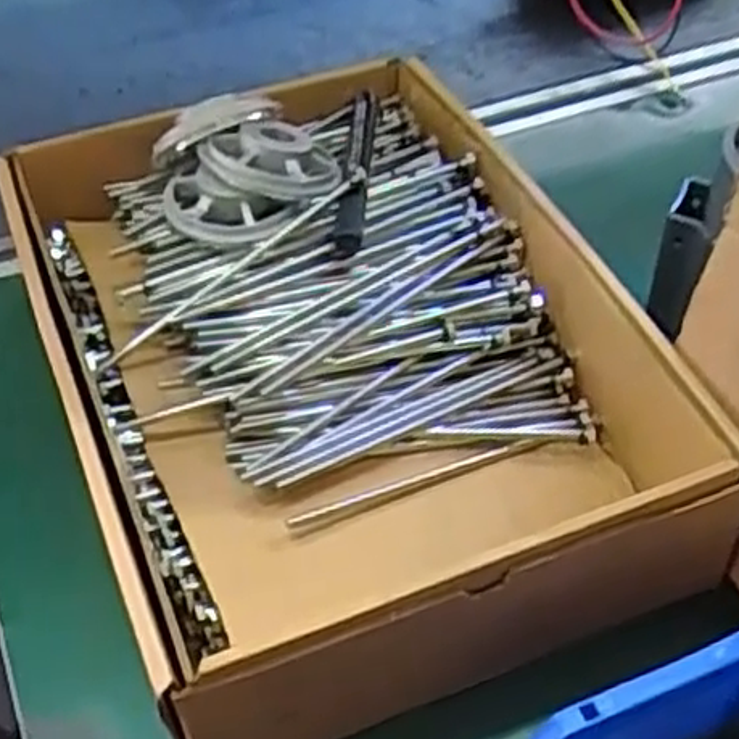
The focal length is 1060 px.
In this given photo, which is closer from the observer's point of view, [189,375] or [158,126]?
[189,375]

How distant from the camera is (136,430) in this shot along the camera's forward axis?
526 millimetres

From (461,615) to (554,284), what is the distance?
0.707 feet

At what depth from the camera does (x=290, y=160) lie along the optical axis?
1.871 ft

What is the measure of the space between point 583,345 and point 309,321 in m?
0.14

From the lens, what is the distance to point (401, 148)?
0.64m

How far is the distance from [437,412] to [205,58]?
48.8 cm

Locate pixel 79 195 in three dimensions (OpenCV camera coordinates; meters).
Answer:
(-0.172, -0.103, 0.632)

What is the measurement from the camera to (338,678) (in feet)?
1.36

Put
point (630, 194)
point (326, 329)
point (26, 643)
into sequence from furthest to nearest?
point (630, 194) → point (326, 329) → point (26, 643)

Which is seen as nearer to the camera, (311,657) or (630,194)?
(311,657)

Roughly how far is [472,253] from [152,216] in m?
0.18

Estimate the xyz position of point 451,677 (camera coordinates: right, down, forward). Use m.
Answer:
(0.036, 0.134, 0.459)

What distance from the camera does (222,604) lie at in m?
0.45

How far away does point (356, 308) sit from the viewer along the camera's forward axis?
55.6 centimetres

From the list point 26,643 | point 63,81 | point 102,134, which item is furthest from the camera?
point 63,81

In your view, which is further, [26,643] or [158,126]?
[158,126]

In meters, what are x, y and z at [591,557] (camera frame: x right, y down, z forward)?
(0.090, 0.076, 0.429)

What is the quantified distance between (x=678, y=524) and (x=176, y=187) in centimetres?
32.5

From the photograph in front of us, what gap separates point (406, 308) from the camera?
558 mm

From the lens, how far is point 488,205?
59.9 centimetres

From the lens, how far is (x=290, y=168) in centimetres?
57.1

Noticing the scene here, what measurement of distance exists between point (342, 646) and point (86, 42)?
688 millimetres
